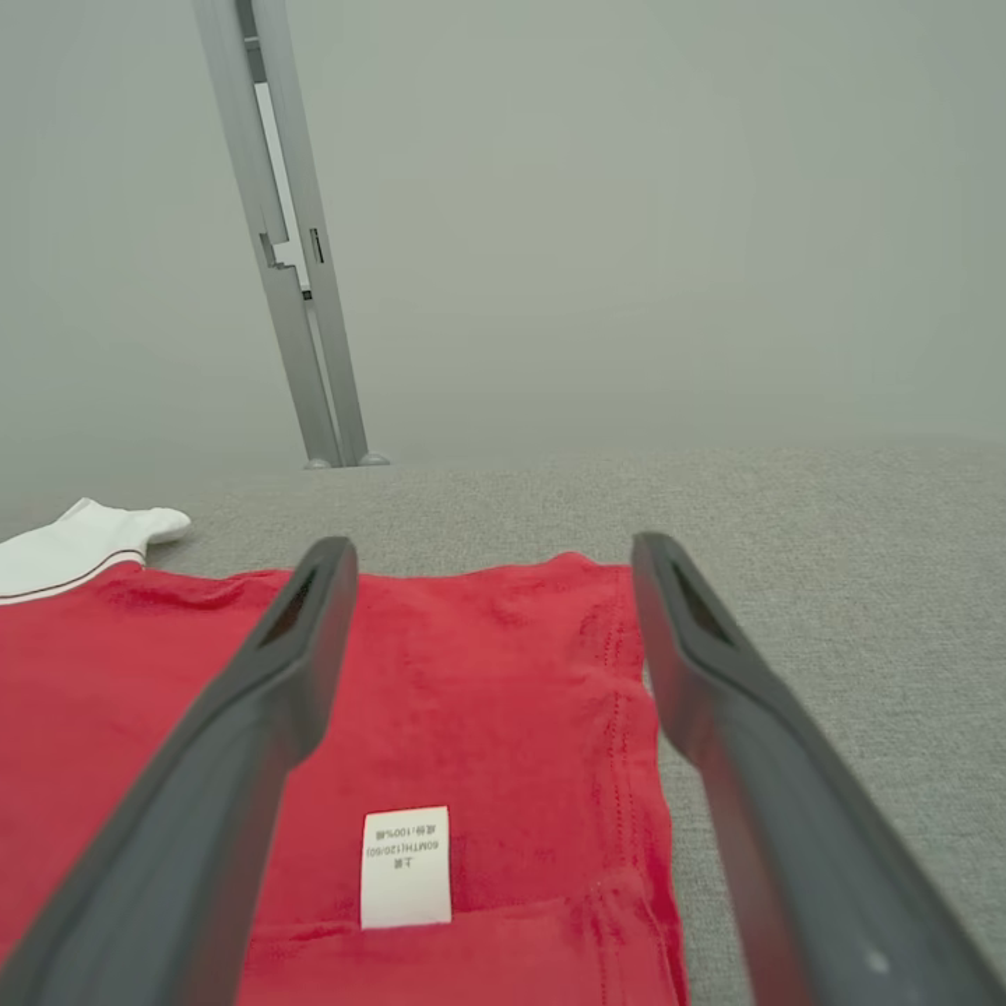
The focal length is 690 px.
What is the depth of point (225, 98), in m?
0.68
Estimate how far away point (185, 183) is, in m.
0.72
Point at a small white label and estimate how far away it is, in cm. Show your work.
Pixel: (403, 833)
Endpoints: (362, 869), (447, 866)
Apparent size = √((447 − 362)² + (869 − 866)²) = 85 px
Actual size ≈ 2.6 cm
Distance from the camera = focal length × actual size / apparent size = 690 × 2.6 / 85 = 21.1 cm
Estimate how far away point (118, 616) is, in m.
0.35
